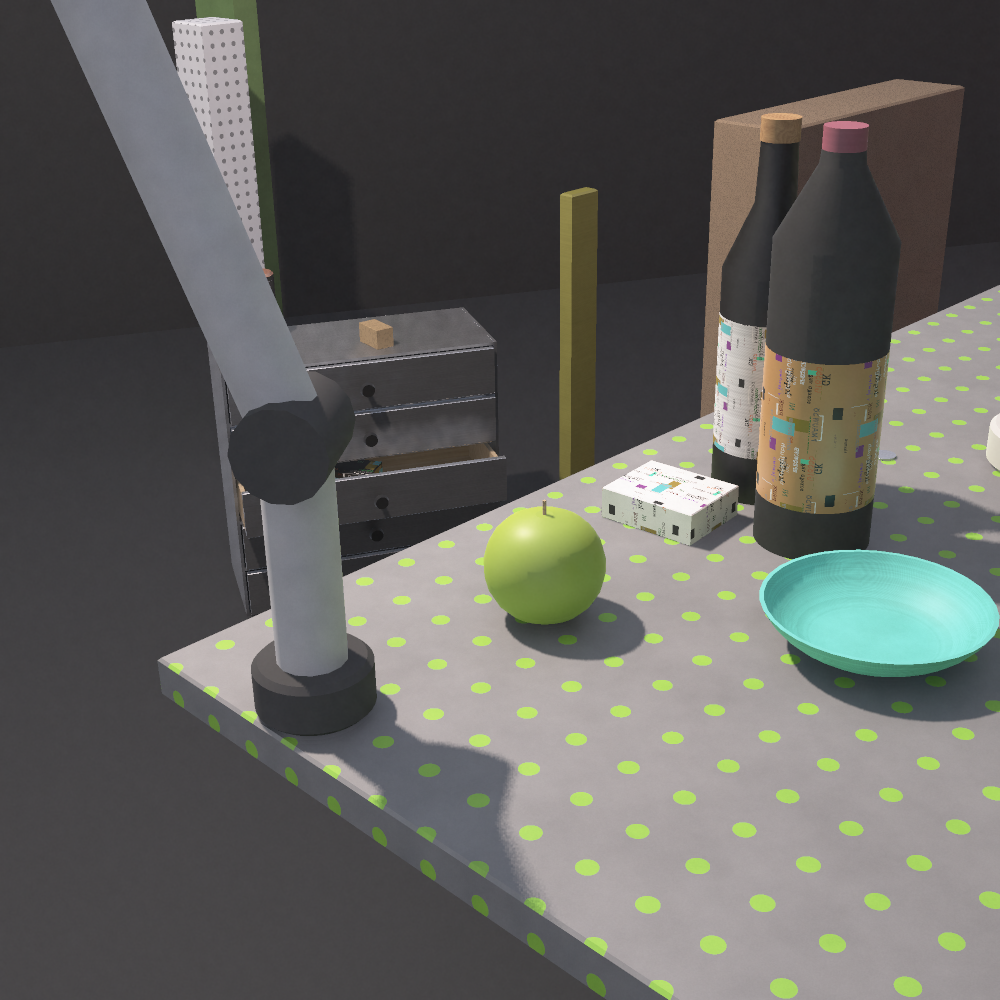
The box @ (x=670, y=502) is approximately 0.10 m in width.
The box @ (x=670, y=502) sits 1.07 m from the camera.
